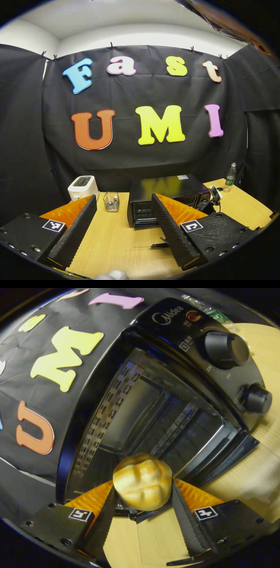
closer: the surface at column 81, row 54 or the white toaster seen at column 82, row 186: The white toaster seen at column 82, row 186
closer: the surface at column 130, row 55 or the surface at column 37, row 81: The surface at column 37, row 81
closer: the surface at column 101, row 157 or the surface at column 138, row 202: The surface at column 138, row 202
closer: the surface at column 48, row 96 or the surface at column 170, row 70: The surface at column 48, row 96
the surface at column 170, row 70 ↔ the surface at column 130, row 55 distance: 32 centimetres
